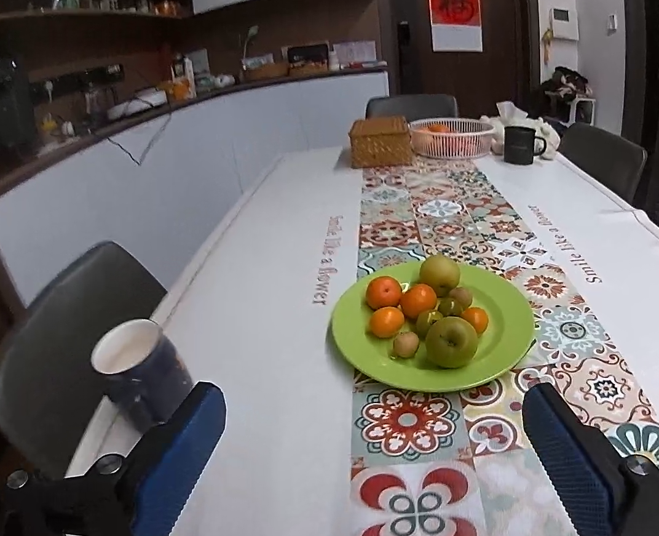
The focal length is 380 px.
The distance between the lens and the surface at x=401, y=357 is 1.2 ft.
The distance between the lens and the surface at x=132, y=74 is 5.4 ft.
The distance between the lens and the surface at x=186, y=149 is 4.9 ft.
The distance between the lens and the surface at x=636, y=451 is 0.7 ft.
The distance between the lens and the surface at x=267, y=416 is 1.1 ft.
